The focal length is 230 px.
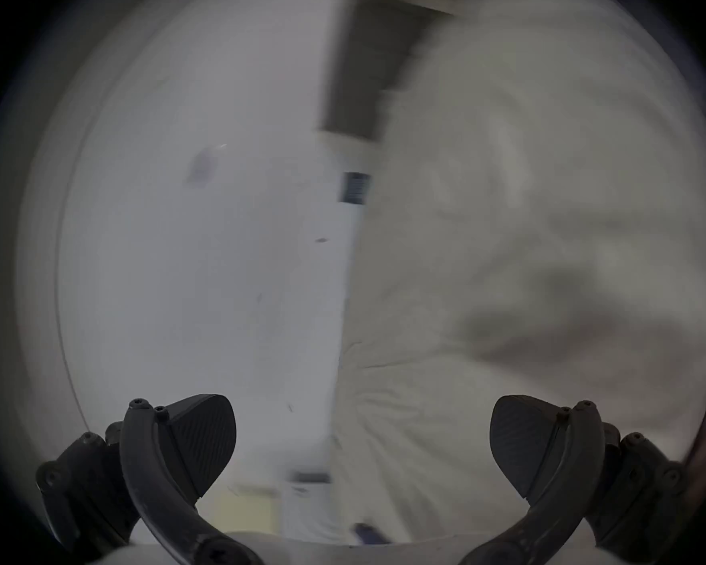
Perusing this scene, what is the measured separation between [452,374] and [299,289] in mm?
1012

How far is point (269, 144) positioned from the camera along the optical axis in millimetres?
1053

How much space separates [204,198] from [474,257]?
130.6 cm

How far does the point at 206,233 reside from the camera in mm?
1038

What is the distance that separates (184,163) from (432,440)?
157.9 centimetres

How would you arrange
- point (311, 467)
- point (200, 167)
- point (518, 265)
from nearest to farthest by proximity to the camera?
point (518, 265) → point (200, 167) → point (311, 467)

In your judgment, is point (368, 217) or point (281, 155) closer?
point (368, 217)

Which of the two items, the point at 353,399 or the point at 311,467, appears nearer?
the point at 353,399

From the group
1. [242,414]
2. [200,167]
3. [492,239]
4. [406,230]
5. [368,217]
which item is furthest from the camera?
[242,414]

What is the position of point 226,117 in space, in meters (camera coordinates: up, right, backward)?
(0.972, -0.754, -0.976)

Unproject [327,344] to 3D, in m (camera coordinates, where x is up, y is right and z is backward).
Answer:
(-0.341, -0.139, -1.212)

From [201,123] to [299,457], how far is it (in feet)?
7.353

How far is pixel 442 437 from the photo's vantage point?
0.747ft

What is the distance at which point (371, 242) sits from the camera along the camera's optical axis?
0.555 m

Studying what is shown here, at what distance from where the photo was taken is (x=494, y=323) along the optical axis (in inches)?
7.01

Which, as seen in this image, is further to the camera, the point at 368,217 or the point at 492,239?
the point at 368,217

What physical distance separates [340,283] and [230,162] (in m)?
0.915

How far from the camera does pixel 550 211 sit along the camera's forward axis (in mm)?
121

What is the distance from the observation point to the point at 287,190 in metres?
1.102

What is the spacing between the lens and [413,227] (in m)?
0.336

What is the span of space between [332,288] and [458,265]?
0.987 metres

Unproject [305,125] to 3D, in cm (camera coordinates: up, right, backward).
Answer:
(88.4, -27.5, -107.4)

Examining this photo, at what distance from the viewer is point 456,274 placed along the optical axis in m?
0.234
